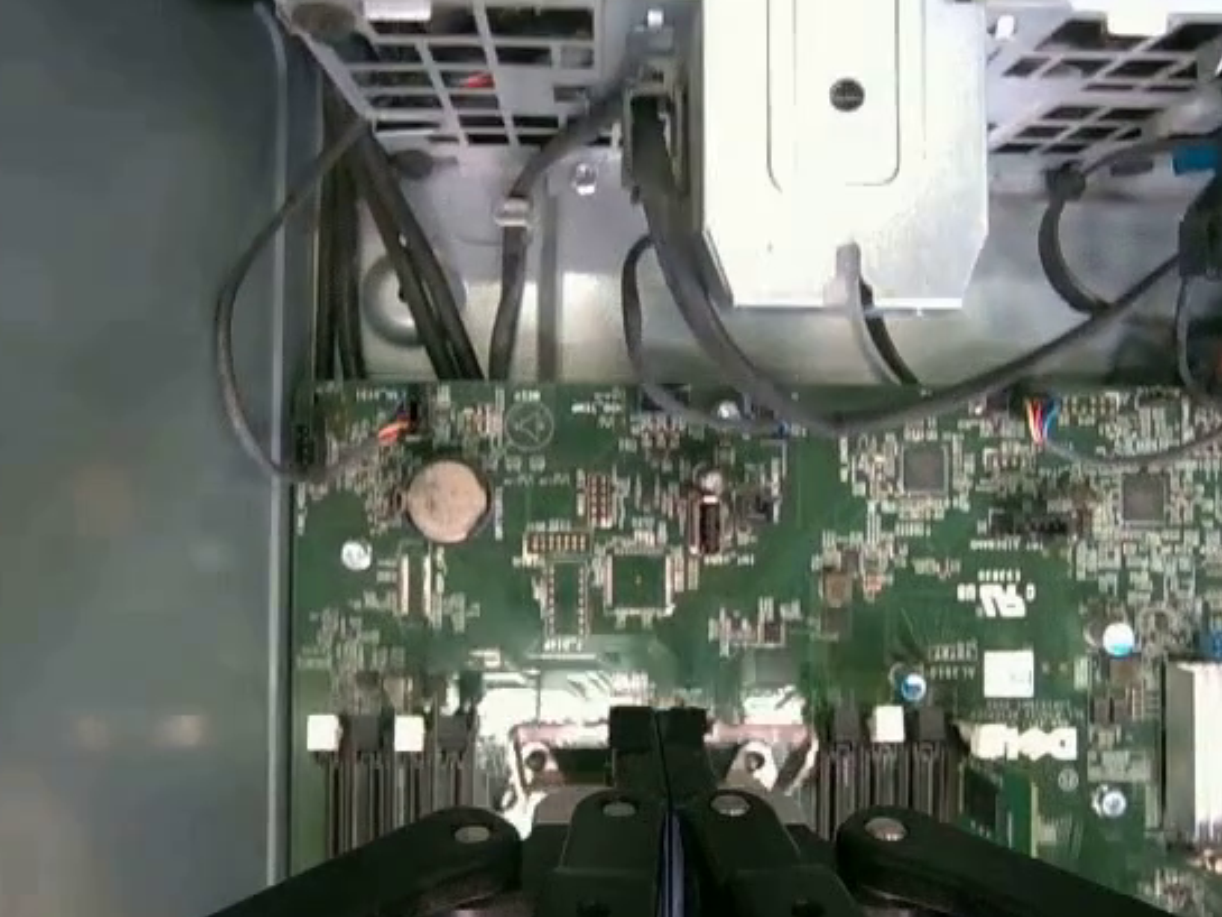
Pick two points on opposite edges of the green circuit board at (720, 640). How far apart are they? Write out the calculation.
True size ~ 22.8 cm
Endpoints: (291, 614), (1169, 669)
Size in the image = sqrt((1169 - 291)**2 + (669 - 614)**2) = 880 px
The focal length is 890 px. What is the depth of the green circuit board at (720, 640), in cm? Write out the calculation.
Distance = focal length * true size / size in the image = 890 * 22.8 / 880 = 23.1 cm
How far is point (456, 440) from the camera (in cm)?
22.9
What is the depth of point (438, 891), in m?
0.097
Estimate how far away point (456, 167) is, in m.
0.247
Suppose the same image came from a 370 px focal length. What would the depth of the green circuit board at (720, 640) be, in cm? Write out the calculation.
Distance = focal length * true size / size in the image = 370 * 22.8 / 880 = 9.6 cm
